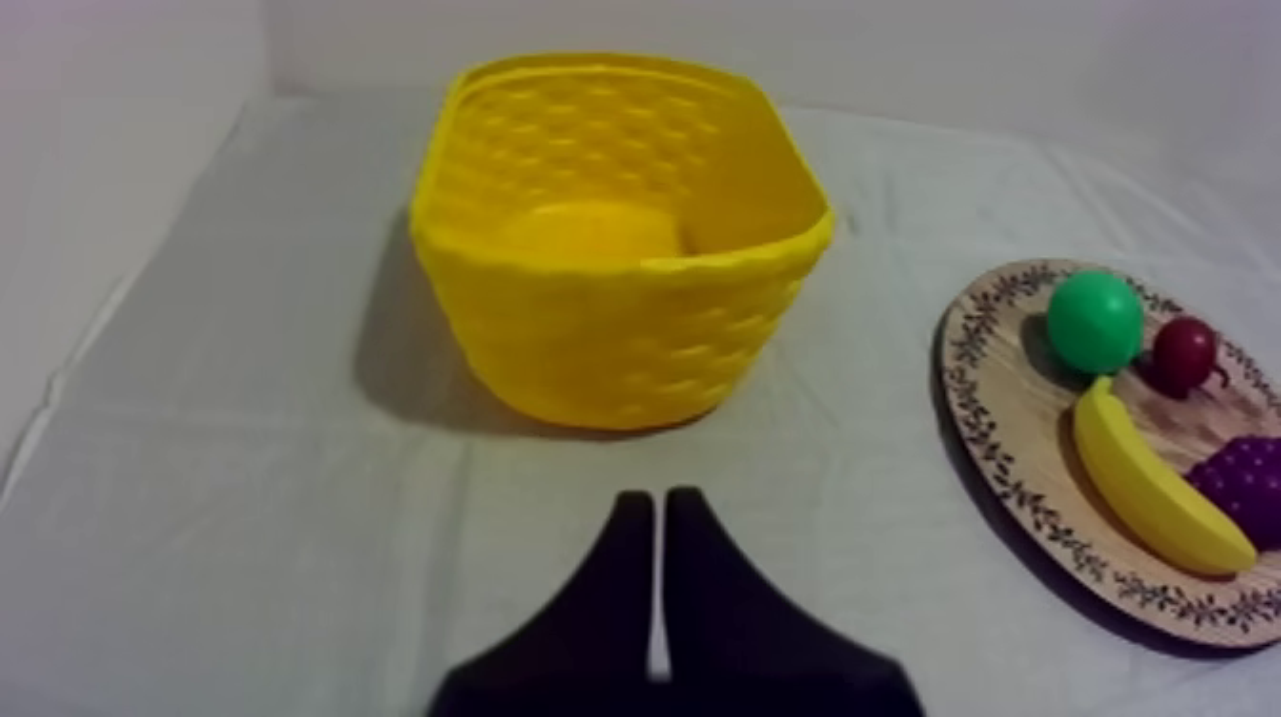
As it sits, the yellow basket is 11.3cm tall.
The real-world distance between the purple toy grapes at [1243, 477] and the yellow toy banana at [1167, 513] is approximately 6.8cm.
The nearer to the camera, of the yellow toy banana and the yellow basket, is the yellow toy banana.
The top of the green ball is 6.1cm above the work surface.
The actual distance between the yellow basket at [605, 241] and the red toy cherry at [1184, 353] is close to 40.4cm.
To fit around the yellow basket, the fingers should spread 17.3cm.
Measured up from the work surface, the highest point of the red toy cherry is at 4.7cm.
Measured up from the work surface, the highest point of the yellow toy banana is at 3.8cm.
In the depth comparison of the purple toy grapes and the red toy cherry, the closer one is the purple toy grapes.
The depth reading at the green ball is 38.8cm.
